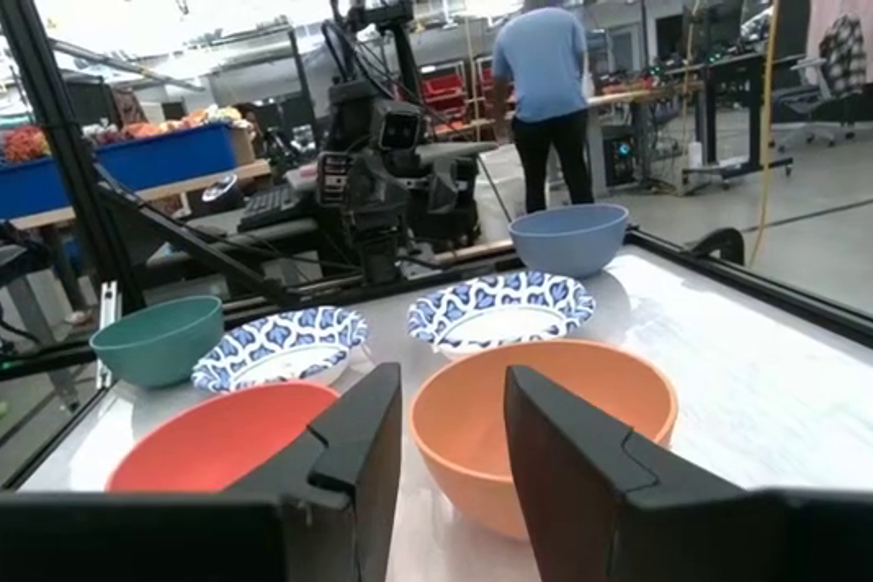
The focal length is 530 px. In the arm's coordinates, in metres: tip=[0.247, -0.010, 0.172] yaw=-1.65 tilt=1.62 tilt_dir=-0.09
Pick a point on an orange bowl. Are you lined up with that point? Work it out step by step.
Orange bowl: pixel (456, 427)
Where the gripper would land if it went straight down: below the picture
Offset right in the picture ≈ -0.003 m
Offset up in the picture ≈ 0.215 m
Picture right, in the arm's axes = (cos(yaw), sin(yaw)) = (cos(-1.65), sin(-1.65)) = (-0.079, -0.997)
Picture up, in the arm's axes = (-sin(yaw), cos(yaw)) = (0.997, -0.079)
Move = offset right × picture right + offset up × picture up = -0.003 × (-0.079, -0.997) + 0.215 × (0.997, -0.079) = (0.215, -0.014) m
New position = tip + move = (0.247, -0.010) + (0.215, -0.014) = (0.462, -0.024) m
Distance to move = √(0.215² + (-0.014)²) = 0.215 m
Lined up (within 0.02 m)? 0.215 ≥ 0.02, so no
